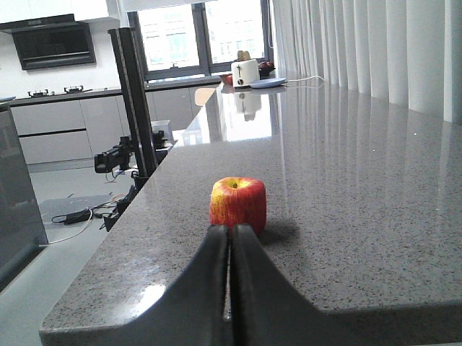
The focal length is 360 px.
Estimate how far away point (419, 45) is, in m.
0.92
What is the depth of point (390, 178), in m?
0.53
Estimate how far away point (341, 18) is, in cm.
166.6
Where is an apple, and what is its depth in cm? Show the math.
Pixel: (238, 200)
Opposite edges: (210, 206), (266, 206)
Size in pixels = 266 - 210 = 56 px
Physical size ≈ 6.0 cm
Depth = focal length · physical size / size in pixels = 360 · 6.0 / 56 = 38.6 cm
